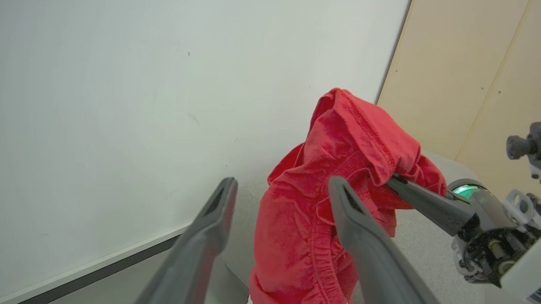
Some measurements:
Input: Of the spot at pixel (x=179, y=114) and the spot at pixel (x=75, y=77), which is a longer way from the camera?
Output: The spot at pixel (x=179, y=114).
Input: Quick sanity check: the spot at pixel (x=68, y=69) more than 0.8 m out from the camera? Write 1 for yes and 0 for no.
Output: 0
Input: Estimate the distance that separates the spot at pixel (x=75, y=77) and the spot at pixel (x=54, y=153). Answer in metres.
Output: Roughly 0.156 m.
